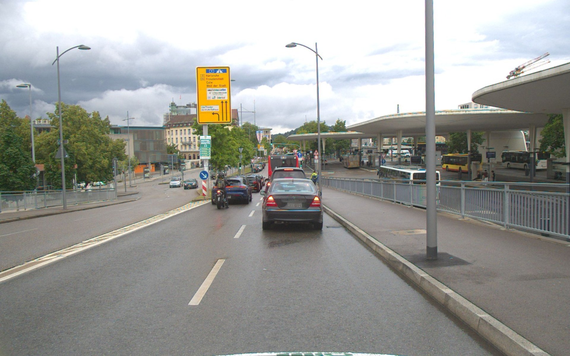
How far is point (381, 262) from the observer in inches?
332

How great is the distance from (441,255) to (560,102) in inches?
711

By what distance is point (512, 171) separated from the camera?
243 feet

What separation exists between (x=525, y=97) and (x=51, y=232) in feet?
66.7

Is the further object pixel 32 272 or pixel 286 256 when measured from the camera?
pixel 286 256

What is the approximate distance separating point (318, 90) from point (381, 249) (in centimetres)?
1917

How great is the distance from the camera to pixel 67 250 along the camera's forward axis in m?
9.80

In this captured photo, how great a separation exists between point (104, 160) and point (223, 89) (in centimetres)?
3303

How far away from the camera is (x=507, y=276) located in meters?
6.20

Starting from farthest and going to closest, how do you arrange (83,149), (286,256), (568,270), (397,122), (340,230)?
(83,149)
(397,122)
(340,230)
(286,256)
(568,270)

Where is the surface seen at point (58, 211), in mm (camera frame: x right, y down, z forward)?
(-12280, 1828, 25485)

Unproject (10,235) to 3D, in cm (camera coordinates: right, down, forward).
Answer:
(-795, 164, 1364)

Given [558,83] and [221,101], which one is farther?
[221,101]

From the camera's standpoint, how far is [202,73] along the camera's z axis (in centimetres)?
3257

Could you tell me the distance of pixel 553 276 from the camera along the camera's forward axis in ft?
19.5

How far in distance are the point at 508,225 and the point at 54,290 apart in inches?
352

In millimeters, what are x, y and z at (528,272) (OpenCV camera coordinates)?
(3168, 1226, 6355)

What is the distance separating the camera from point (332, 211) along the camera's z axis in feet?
59.7

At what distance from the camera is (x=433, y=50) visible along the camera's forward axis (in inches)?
292

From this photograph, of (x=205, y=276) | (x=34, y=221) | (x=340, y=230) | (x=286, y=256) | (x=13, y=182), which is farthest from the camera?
(x=13, y=182)

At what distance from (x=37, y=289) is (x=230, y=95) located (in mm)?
27312

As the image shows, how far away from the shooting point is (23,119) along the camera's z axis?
63.8 m

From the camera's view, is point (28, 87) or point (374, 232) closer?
point (374, 232)
